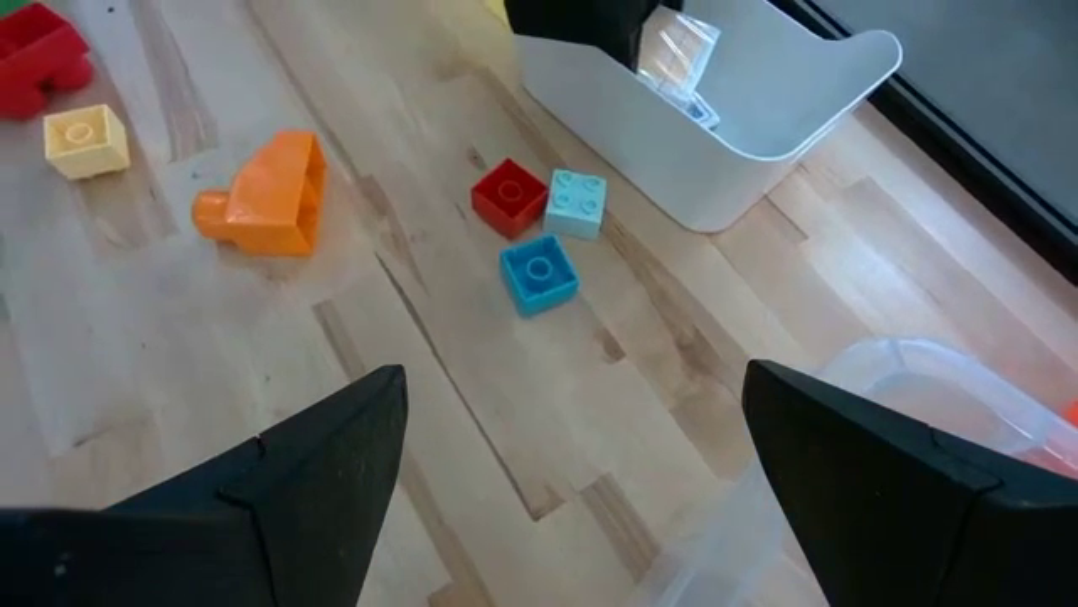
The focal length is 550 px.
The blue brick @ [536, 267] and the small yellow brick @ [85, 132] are 26.7 cm apart.
